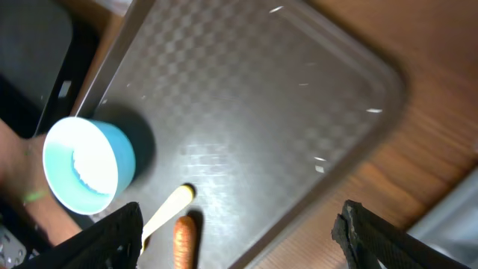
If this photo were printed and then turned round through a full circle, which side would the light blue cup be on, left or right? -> left
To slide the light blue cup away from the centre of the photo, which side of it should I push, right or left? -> right
